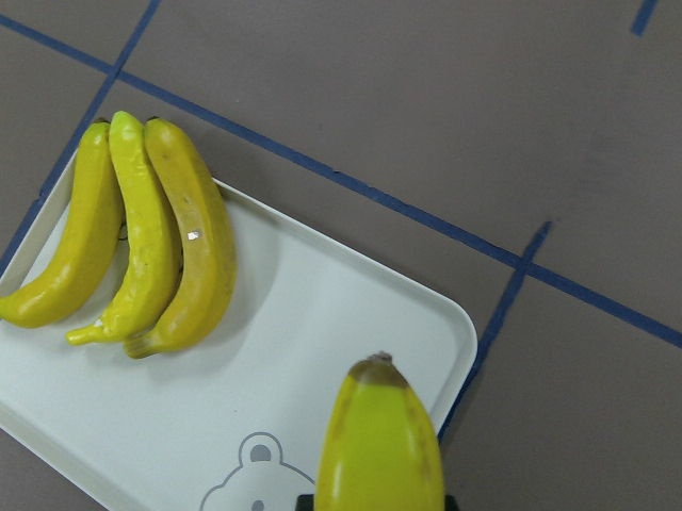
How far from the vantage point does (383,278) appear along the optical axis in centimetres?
38.4

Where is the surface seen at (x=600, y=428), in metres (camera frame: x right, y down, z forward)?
(0.180, 0.119, 0.345)

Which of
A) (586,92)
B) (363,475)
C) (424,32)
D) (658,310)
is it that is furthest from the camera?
(424,32)

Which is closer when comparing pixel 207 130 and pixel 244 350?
pixel 244 350

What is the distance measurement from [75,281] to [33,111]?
194mm

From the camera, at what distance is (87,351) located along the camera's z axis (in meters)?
0.42

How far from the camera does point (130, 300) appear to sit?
15.32 inches

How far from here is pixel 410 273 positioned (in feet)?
1.27

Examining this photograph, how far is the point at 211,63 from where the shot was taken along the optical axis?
449 mm

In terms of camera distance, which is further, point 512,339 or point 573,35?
point 573,35

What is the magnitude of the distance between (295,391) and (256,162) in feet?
0.64

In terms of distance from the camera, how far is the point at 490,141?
392mm

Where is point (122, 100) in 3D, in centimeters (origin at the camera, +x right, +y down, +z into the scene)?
(-20.3, -14.7, 45.9)

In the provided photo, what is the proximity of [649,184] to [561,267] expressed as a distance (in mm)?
90

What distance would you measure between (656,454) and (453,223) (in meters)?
0.21

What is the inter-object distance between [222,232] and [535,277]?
24.1cm

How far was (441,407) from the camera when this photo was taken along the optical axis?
0.36 metres

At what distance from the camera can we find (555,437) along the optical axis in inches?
13.72

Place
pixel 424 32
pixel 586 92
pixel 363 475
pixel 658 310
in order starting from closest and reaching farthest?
pixel 363 475 < pixel 658 310 < pixel 586 92 < pixel 424 32

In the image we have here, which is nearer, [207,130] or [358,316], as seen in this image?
[358,316]

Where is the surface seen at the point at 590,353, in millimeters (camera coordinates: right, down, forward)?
(178, 68, 354)

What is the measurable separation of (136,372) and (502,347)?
11.50 inches

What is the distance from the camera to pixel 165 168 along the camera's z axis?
384 mm
